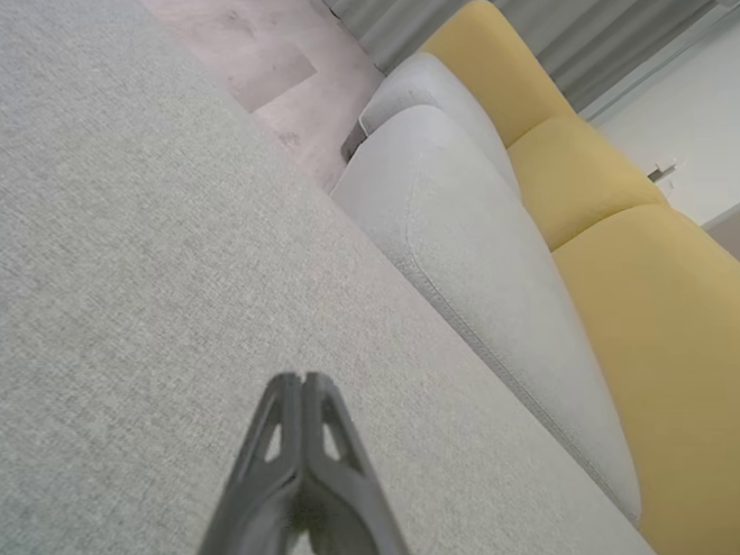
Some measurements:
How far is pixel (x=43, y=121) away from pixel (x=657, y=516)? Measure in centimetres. 91.1cm
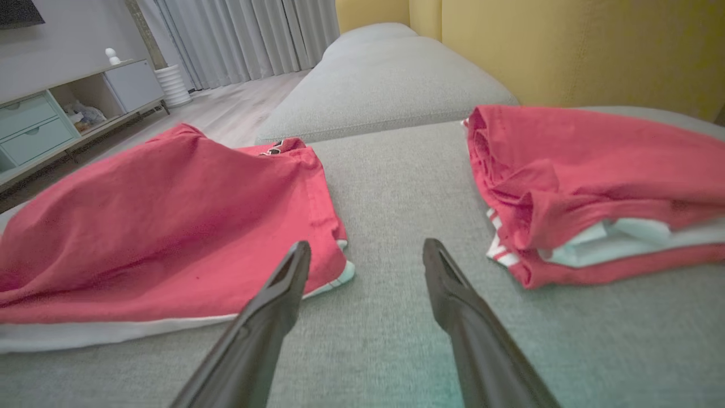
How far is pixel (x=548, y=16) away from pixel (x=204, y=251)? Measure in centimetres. 61.2cm
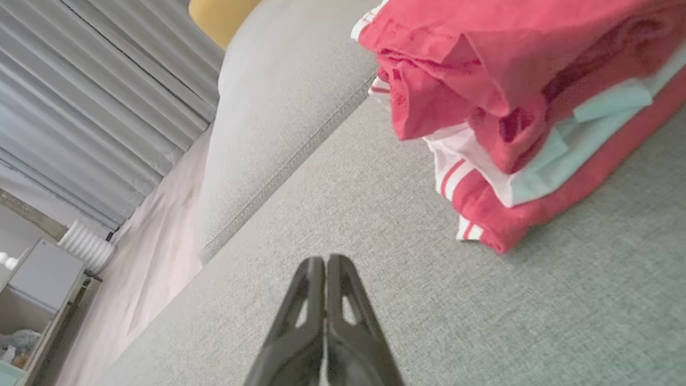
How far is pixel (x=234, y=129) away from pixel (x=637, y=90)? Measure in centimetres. 71.8cm
